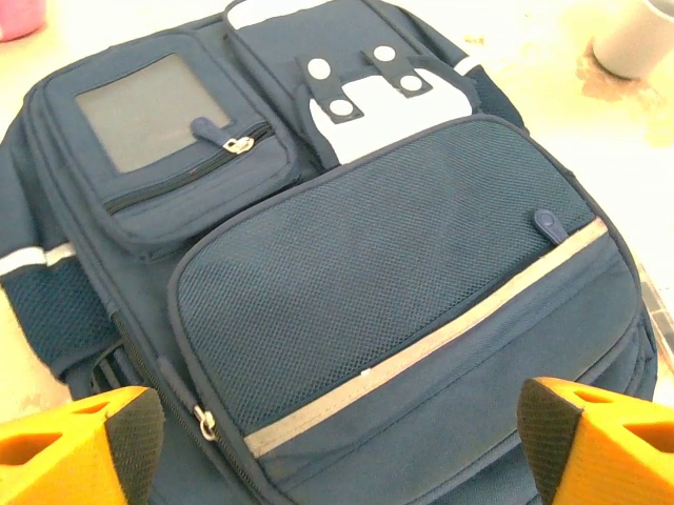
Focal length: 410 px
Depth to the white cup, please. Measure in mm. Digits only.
433

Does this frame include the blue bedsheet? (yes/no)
no

